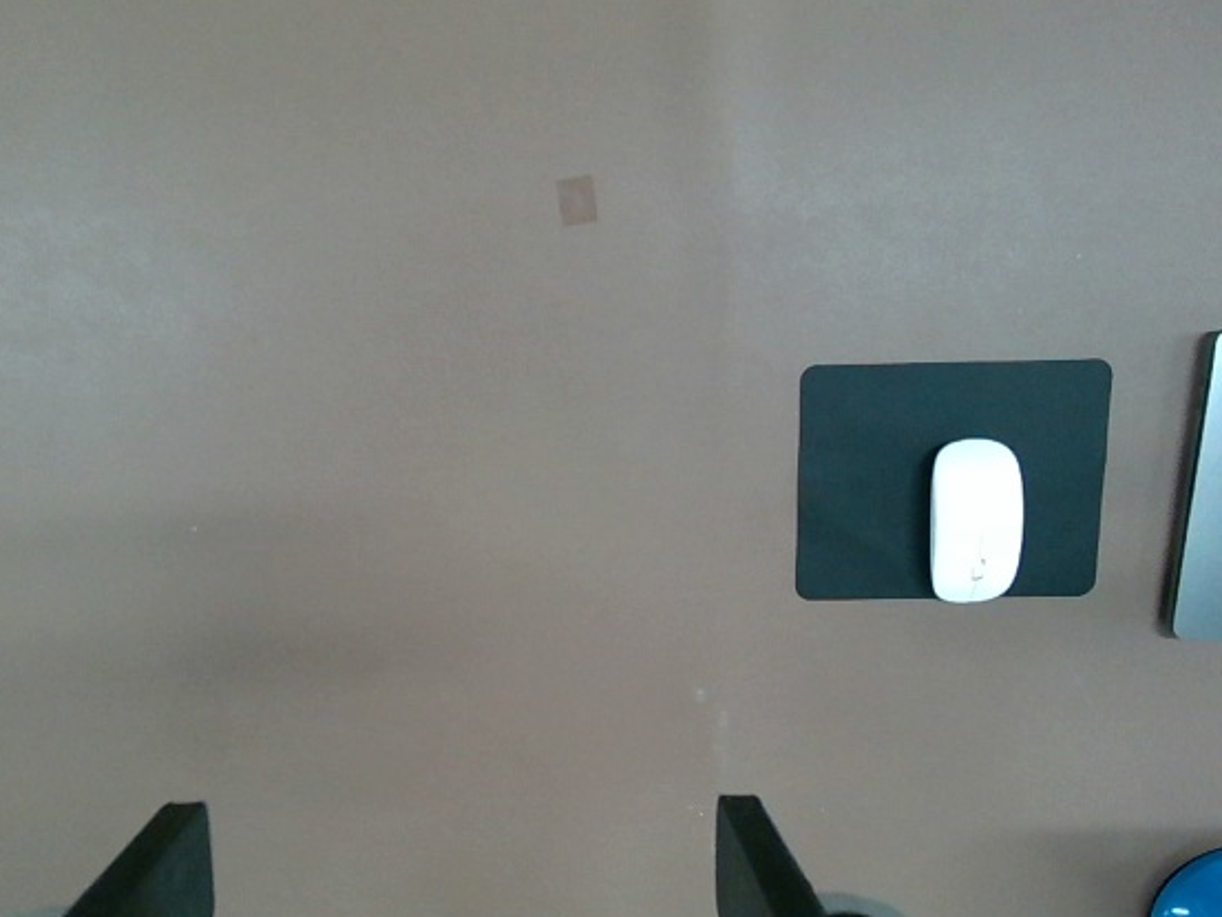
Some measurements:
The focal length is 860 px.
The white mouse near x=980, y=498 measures 5.9cm across.
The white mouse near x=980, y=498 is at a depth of 55.9cm.
